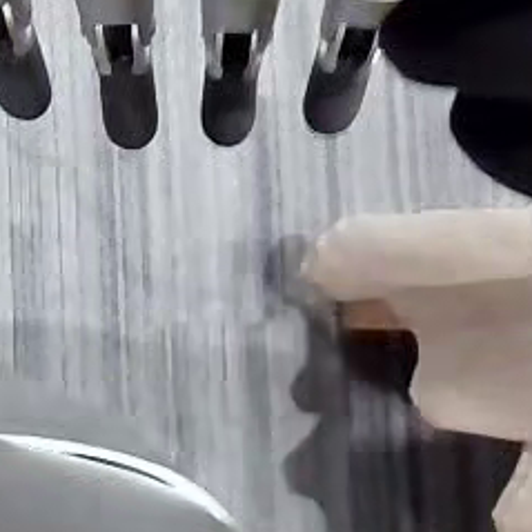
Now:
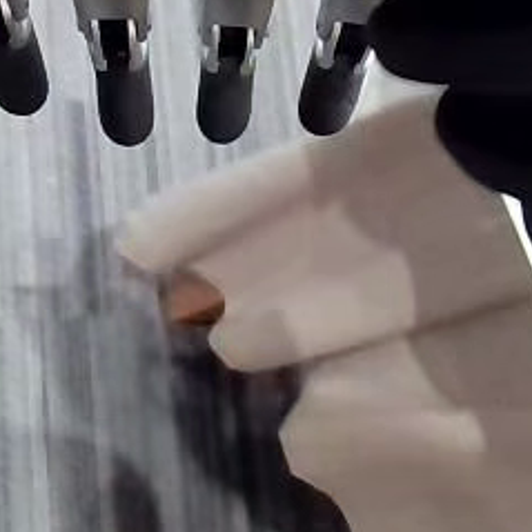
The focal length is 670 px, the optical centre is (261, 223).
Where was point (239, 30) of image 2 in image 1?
on the gripper
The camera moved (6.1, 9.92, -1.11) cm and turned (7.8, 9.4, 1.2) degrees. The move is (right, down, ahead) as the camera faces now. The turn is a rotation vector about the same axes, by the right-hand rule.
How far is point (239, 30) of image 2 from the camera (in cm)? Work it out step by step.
In image 1: it moves with the camera, so can't triangulate
Estimated depth ≈ 16.2 cm
